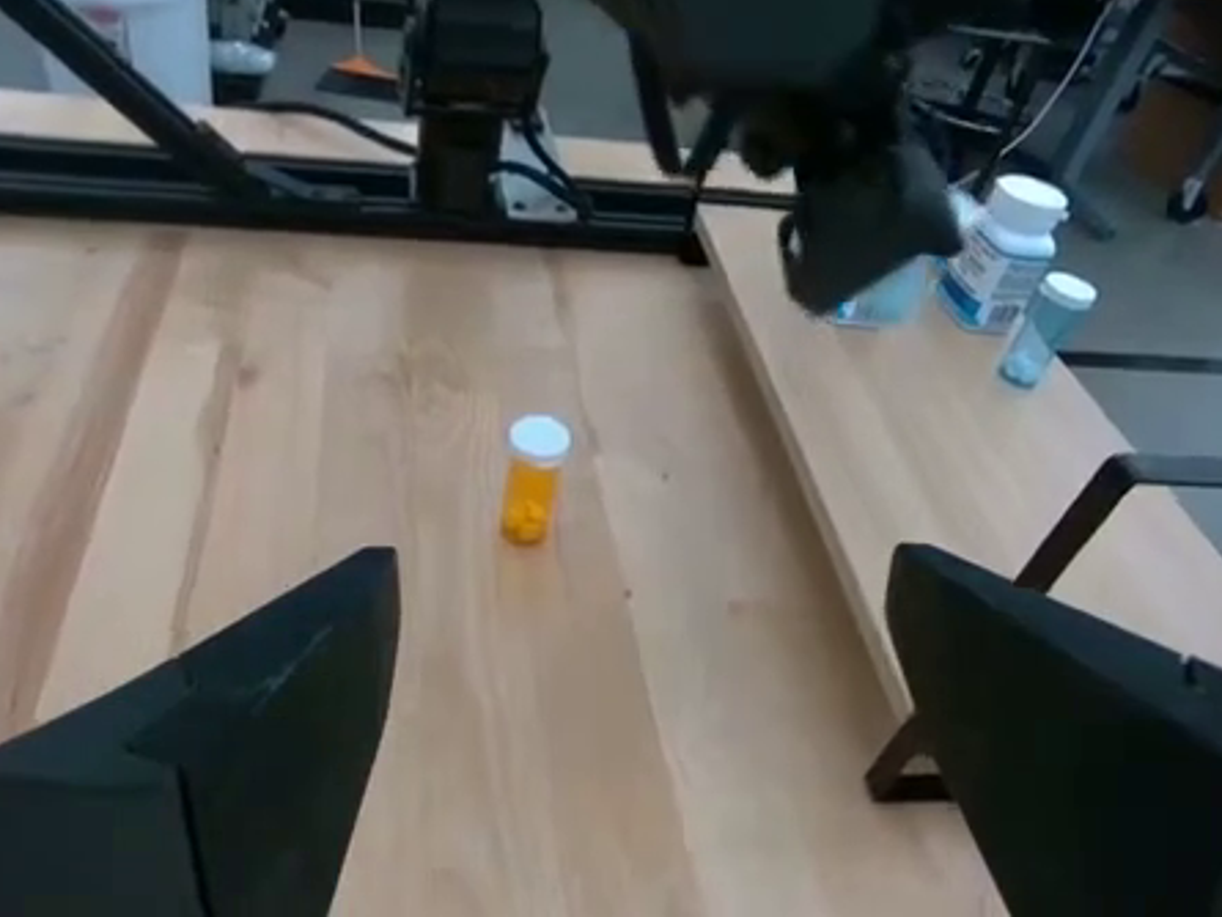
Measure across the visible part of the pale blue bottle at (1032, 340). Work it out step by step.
True size: about 6.5 cm
Edge pixels: (1005, 379), (1077, 279)
Size in the image = sqrt((1077 - 1005)^2 + (379 - 279)^2) = 123 px
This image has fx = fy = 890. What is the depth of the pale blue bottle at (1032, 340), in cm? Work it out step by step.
Distance from the camera = focal length * true size / size in the image = 890 * 6.5 / 123 = 47.0 cm
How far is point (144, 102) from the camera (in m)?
0.522
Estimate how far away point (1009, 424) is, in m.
0.469
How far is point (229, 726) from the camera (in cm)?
6.3
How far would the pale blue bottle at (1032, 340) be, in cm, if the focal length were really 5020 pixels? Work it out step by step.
Distance from the camera = focal length * true size / size in the image = 5020 * 6.5 / 123 = 265.3 cm
